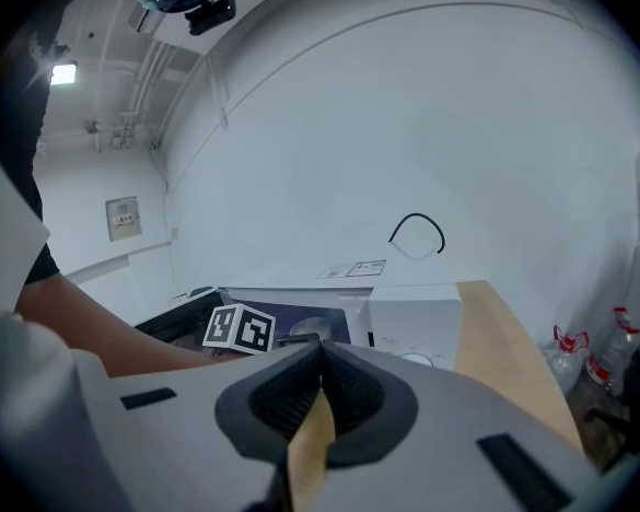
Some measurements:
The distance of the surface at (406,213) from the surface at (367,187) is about 19.1 cm.
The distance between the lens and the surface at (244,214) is 101.6 cm.
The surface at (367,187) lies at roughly 63.5 cm from the camera.
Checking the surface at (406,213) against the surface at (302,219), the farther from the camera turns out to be the surface at (302,219).
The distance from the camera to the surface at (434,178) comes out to 50.4 cm.
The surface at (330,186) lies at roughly 70.6 cm from the camera.
